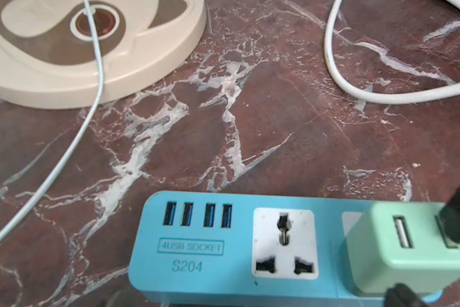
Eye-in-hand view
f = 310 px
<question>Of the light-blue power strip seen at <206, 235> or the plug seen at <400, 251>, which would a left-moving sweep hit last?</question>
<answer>The light-blue power strip</answer>
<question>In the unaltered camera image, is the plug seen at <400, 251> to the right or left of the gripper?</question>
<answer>Right</answer>
